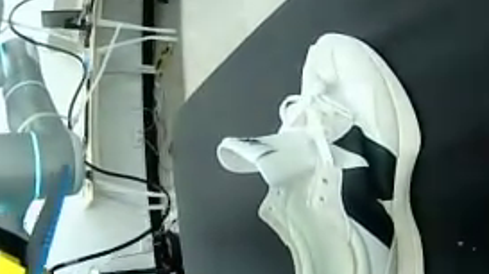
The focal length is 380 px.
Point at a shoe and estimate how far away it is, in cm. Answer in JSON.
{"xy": [335, 167], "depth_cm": 29.2}
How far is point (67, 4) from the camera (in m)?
3.149
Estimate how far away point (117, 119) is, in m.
3.339
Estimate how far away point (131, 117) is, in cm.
341.9
